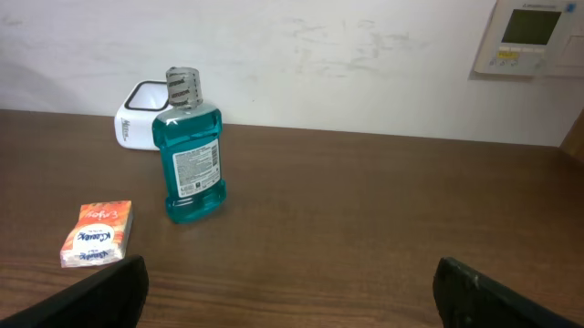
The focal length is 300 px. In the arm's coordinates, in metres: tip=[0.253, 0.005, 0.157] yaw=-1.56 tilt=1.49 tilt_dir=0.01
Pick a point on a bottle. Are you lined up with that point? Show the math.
Bottle: at (187, 127)
Spot straight below the gripper: below the image
Gap right in the image: about -0.105 m
Gap up in the image: about 0.217 m
Image right, in the arm's axes = (cos(yaw), sin(yaw)) = (cos(-1.56), sin(-1.56)) = (0.011, -1.000)
Image up, in the arm's axes = (-sin(yaw), cos(yaw)) = (1.000, 0.011)
Move = gap right * image right + gap up * image up = -0.105 * (0.011, -1.000) + 0.217 * (1.000, 0.011) = (0.216, 0.107) m
New position = tip + move = (0.253, 0.005) + (0.216, 0.107) = (0.469, 0.112) m
Length of the move = sqrt(0.216^2 + 0.107^2) = 0.241 m
Lined up (within 0.02 m)? 0.241 >= 0.02, so no
